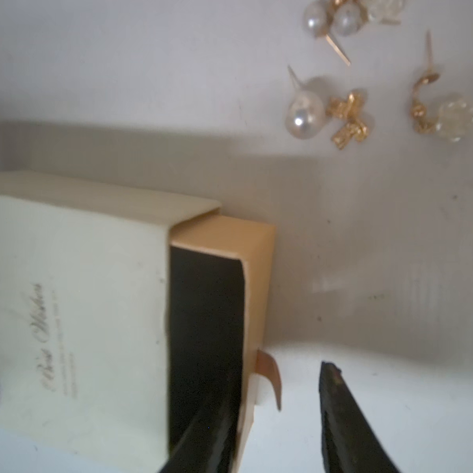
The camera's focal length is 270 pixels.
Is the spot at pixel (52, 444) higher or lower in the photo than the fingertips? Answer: lower
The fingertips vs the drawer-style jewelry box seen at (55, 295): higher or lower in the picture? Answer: lower
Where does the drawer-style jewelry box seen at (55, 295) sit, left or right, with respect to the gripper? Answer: left
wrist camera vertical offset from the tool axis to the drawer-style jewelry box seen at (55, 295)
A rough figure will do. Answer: 3 centimeters up
